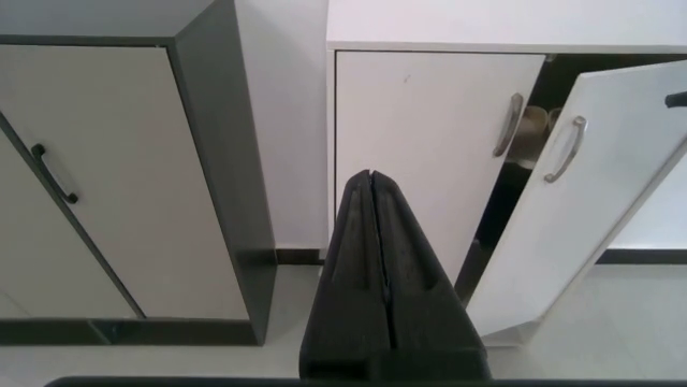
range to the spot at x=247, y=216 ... 0.642 metres
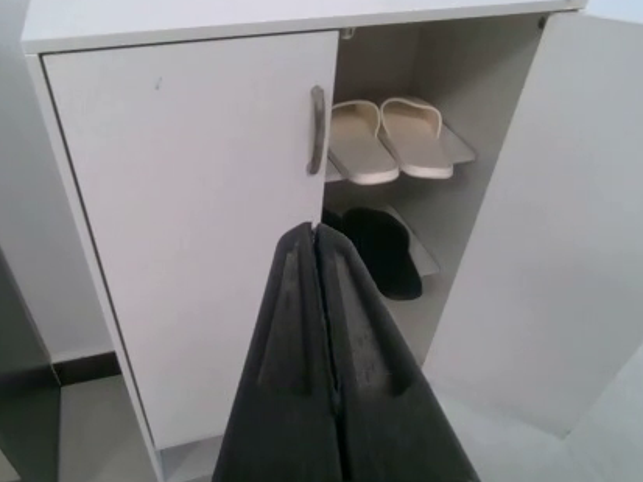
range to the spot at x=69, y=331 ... 0.789 metres
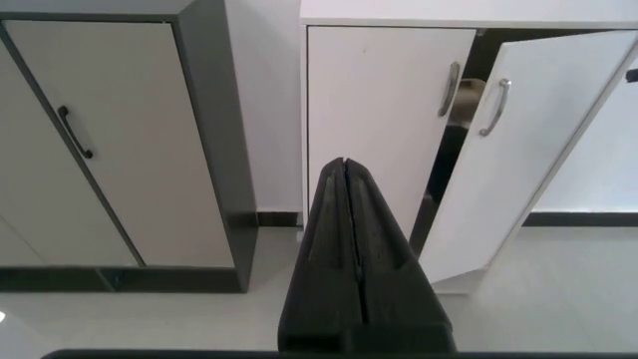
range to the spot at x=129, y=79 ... 0.457 metres
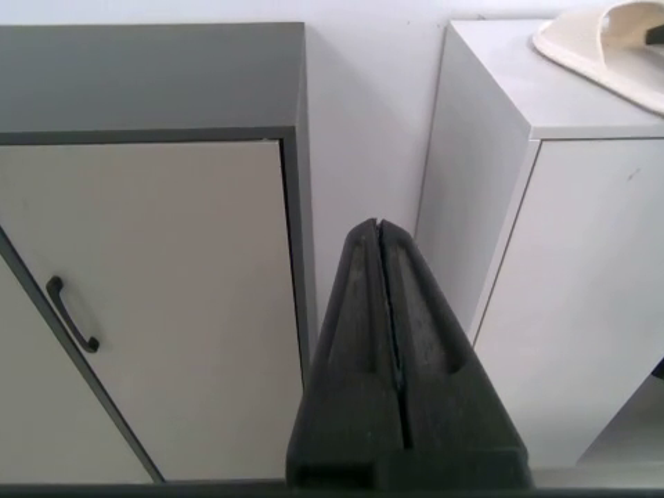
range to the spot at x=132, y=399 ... 0.652 metres
